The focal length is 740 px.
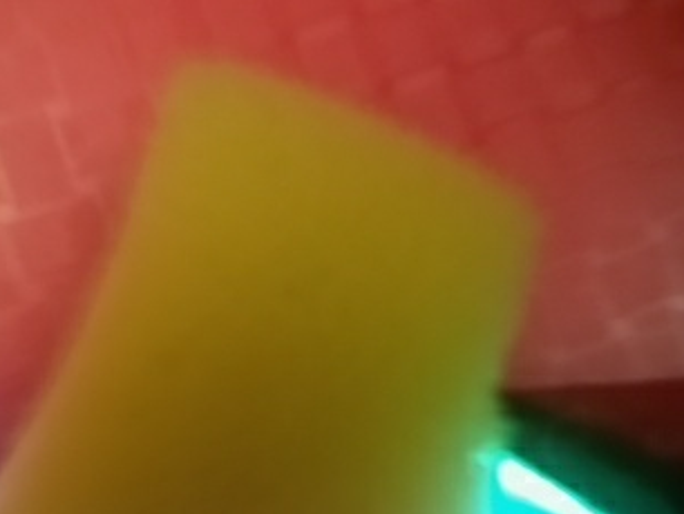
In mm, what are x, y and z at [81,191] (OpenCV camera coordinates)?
(-25, -6, 69)

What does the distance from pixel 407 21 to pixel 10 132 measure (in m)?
0.04

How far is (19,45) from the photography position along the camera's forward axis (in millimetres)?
67

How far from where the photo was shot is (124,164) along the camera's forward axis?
0.07 meters

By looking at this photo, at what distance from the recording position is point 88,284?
0.07m

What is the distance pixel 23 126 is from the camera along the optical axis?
0.221 feet

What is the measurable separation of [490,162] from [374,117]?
1.4 centimetres

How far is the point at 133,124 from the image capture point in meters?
0.07

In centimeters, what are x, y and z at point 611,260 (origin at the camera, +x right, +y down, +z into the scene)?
(2.9, 0.0, 8.6)

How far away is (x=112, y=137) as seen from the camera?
0.07m

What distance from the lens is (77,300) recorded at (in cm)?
6.9

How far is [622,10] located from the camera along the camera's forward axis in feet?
0.29

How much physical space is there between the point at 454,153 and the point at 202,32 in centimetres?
2.9

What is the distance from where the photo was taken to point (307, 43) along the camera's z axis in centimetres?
7.6

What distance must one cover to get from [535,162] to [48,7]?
0.05 meters

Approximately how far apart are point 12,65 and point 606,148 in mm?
64

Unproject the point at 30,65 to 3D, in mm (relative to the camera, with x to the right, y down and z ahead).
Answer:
(-30, -19, 68)

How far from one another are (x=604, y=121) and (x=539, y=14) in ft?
0.04
